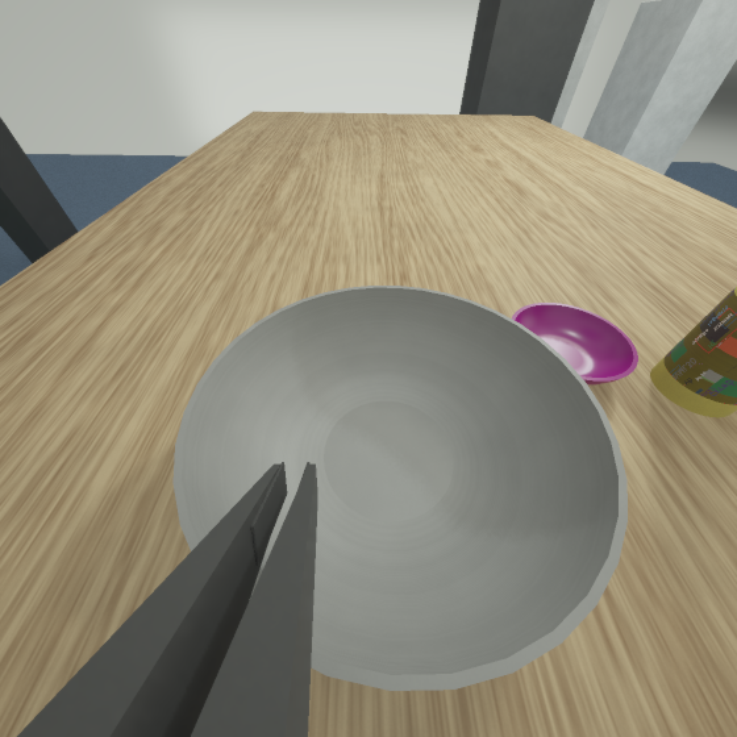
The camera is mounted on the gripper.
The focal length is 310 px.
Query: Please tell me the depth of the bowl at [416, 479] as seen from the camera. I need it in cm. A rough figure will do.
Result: I'd estimate 18 centimetres.
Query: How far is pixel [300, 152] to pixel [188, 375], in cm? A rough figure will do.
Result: It comes to 67 centimetres.
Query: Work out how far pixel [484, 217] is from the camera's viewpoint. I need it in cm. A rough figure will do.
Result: 45 centimetres or so.
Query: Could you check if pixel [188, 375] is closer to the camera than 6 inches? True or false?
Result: false
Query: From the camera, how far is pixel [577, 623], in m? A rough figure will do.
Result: Close to 0.09 metres.
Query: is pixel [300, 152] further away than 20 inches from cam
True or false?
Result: true
